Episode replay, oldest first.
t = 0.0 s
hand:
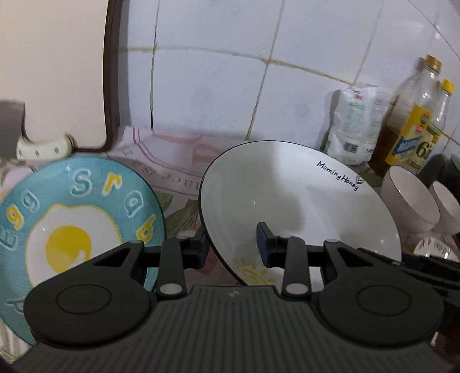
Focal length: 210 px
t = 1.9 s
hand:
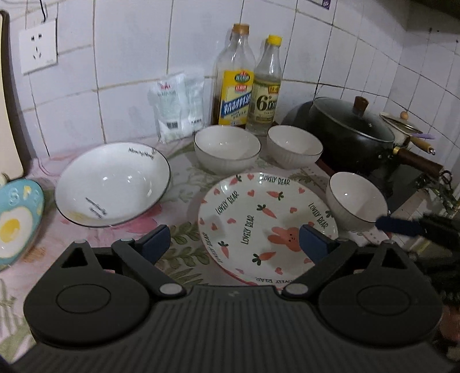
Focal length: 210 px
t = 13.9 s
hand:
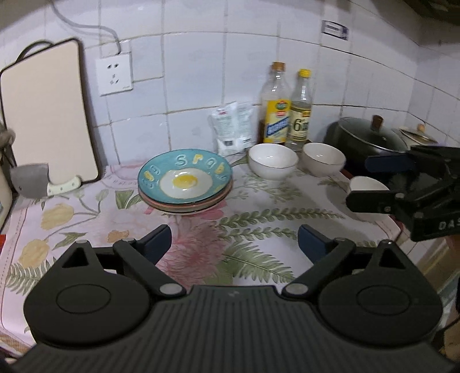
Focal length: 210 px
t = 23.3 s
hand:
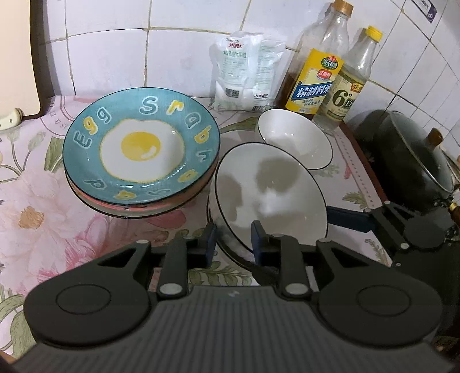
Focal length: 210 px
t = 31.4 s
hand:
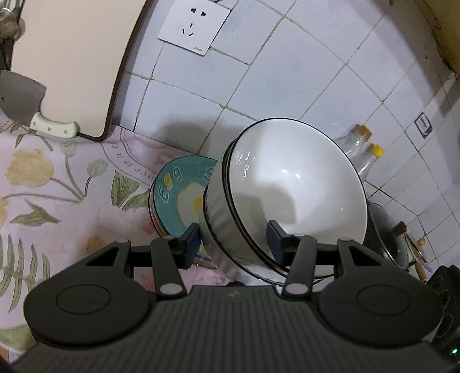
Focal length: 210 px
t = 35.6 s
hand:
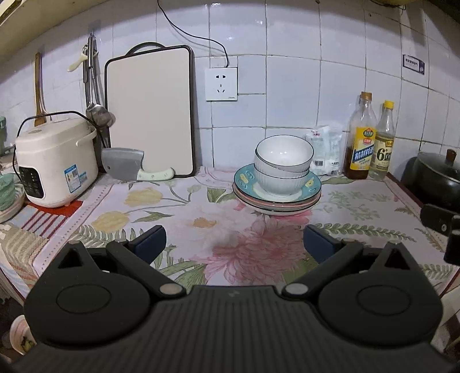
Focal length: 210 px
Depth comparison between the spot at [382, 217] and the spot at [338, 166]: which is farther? The spot at [338, 166]
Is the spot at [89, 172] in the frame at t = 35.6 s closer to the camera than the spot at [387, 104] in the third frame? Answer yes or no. Yes
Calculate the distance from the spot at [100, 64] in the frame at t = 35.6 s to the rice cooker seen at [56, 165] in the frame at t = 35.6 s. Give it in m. 0.344m
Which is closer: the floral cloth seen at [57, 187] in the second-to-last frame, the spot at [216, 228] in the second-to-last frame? The spot at [216, 228] in the second-to-last frame
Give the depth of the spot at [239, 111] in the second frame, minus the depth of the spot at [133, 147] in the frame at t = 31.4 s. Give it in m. 0.083m
